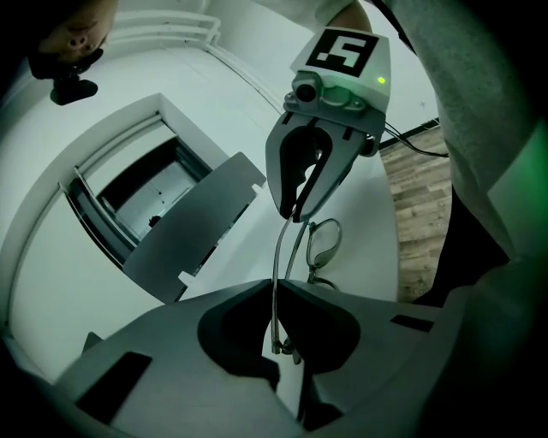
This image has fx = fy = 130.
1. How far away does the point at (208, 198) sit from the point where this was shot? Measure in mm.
560
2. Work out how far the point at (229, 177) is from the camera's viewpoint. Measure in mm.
652
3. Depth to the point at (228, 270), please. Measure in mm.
284
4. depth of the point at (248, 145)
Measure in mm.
900
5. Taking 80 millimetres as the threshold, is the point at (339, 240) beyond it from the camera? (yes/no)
Yes
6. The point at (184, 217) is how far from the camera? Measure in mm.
479
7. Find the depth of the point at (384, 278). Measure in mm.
74
